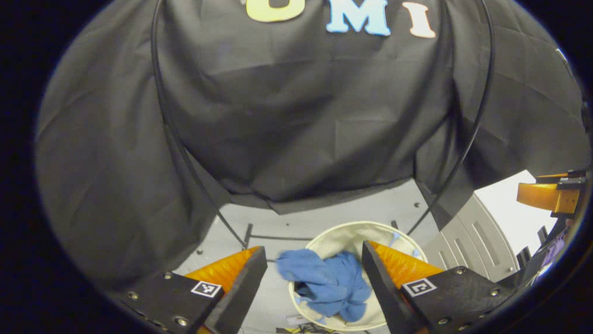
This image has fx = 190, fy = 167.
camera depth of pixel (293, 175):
1.14 meters
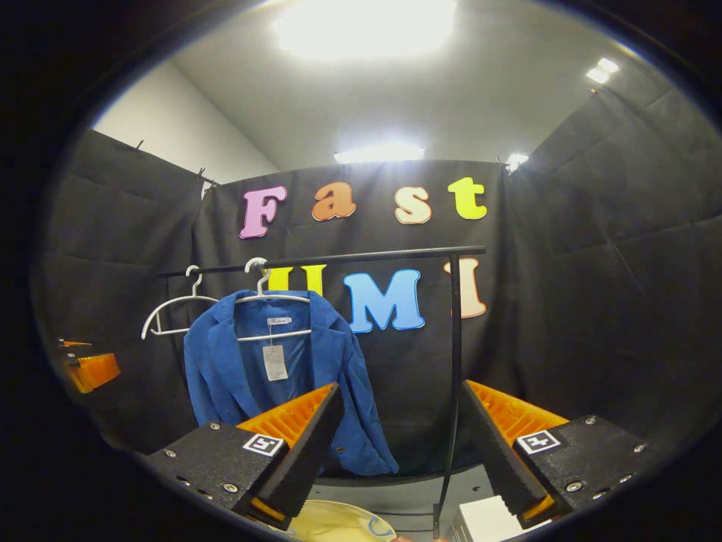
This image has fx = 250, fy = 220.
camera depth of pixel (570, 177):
0.55 meters
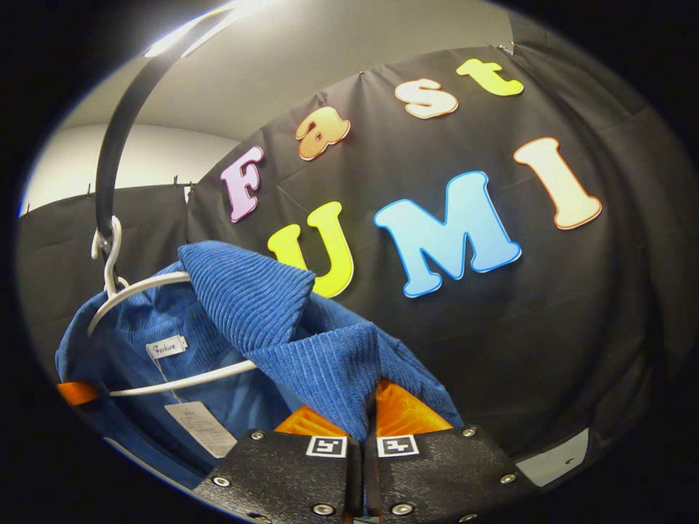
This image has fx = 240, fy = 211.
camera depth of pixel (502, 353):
0.45 meters
